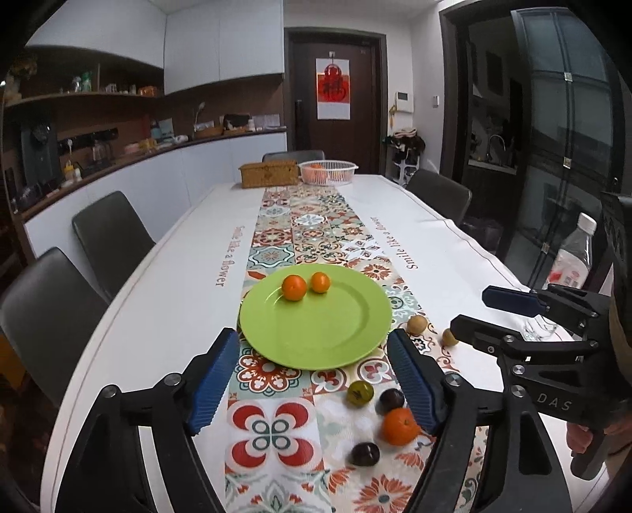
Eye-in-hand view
Q: How far is the point at (448, 175) from me, looking through this camera in meters? Answer in JSON.
A: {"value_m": 1.69}
Q: At which pixel can you see the green plate, and how far away, in meters? Answer in JSON.
A: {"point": [316, 332], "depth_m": 0.33}
Q: From the camera's point of view, which is nearer: the white basket or the point at (187, 165)? Answer in JSON.
A: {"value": "white basket"}
Q: Camera distance of the point at (175, 245) in meters? Answer in JSON.
A: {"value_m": 0.58}
